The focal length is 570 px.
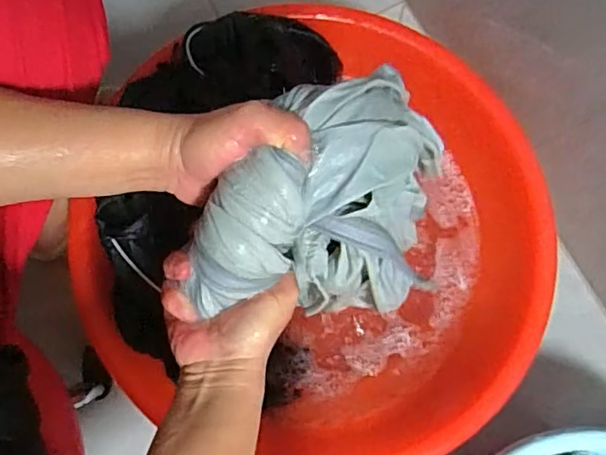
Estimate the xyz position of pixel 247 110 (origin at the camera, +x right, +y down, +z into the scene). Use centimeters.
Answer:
(-3.4, -6.8, 33.3)

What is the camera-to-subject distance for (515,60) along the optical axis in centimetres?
74.0

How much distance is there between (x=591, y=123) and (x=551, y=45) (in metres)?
0.095

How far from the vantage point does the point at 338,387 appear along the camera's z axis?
2.227ft

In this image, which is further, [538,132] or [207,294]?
[538,132]

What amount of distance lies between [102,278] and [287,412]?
0.865 ft

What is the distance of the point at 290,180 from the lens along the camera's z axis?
34.5 cm

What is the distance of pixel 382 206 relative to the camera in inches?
14.19

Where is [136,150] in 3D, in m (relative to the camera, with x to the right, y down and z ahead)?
(-0.105, -0.049, 0.349)

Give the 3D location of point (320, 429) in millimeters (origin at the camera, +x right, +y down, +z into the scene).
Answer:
(15, 224, 660)

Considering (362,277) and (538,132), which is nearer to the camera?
(362,277)

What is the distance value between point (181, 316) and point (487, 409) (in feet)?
1.247

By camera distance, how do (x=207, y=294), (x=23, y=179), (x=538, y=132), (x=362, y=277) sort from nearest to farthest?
(x=23, y=179) < (x=207, y=294) < (x=362, y=277) < (x=538, y=132)

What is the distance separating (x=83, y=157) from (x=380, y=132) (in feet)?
0.595

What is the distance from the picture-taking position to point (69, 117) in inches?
12.99

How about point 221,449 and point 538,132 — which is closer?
point 221,449

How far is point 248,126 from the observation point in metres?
0.335

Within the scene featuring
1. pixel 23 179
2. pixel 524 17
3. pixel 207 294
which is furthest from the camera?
pixel 524 17

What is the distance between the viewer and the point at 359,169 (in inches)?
13.86

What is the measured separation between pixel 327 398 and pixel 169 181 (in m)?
0.396

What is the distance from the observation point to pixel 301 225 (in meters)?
0.355

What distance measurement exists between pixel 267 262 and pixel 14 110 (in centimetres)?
17.8

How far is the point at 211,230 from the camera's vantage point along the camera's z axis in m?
0.346
